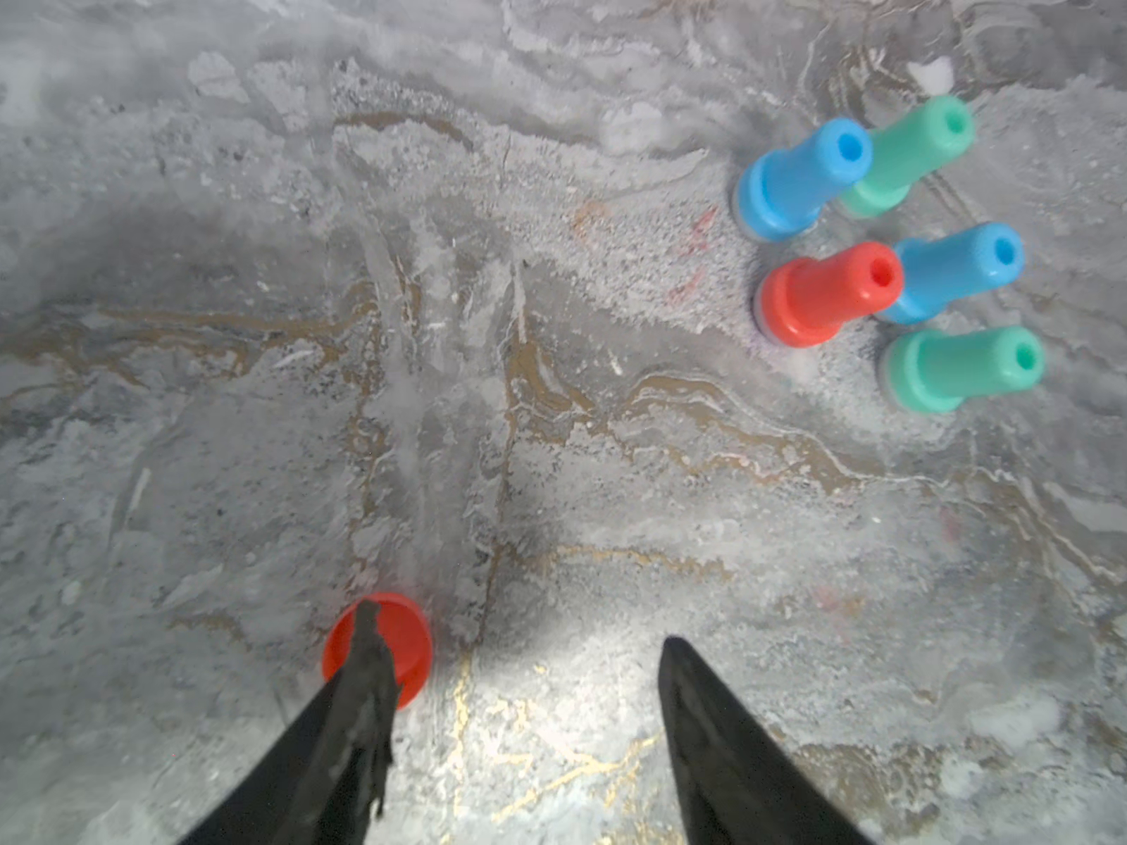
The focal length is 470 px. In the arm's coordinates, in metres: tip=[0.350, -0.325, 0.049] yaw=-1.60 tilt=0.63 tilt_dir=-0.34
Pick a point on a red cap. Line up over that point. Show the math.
Red cap: pixel (408, 643)
Spot straight below the gripper: (498, 612)
Offset right in the picture ≈ -0.024 m
Offset up in the picture ≈ -0.004 m
Picture right, in the arm's axes = (cos(yaw), sin(yaw)) = (cos(-1.60), sin(-1.60)) = (-0.029, -1.000)
Picture up, in the arm's axes = (-sin(yaw), cos(yaw)) = (1.000, -0.029)
Move = offset right × picture right + offset up × picture up = -0.024 × (-0.029, -1.000) + (-0.004) × (1.000, -0.029) = (-0.003, 0.024) m
Target = tip + move = (0.350, -0.325) + (-0.003, 0.024) = (0.347, -0.301) m
Length of the move = √((-0.003)² + 0.024²) = 0.024 m
Lined up before moving (within 0.02 m)? 0.024 ≥ 0.02, so no
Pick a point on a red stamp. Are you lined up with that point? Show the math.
Red stamp: pixel (825, 292)
Spot straight below the gripper: (498, 612)
Offset right in the picture ≈ 0.089 m
Offset up in the picture ≈ 0.083 m
Picture right, in the arm's axes = (cos(yaw), sin(yaw)) = (cos(-1.60), sin(-1.60)) = (-0.029, -1.000)
Picture up, in the arm's axes = (-sin(yaw), cos(yaw)) = (1.000, -0.029)
Move = offset right × picture right + offset up × picture up = 0.089 × (-0.029, -1.000) + 0.083 × (1.000, -0.029) = (0.080, -0.091) m
Target = tip + move = (0.350, -0.325) + (0.080, -0.091) = (0.430, -0.416) m
Length of the move = √(0.080² + (-0.091)²) = 0.121 m
Lined up (within 0.02 m)? 0.121 ≥ 0.02, so no
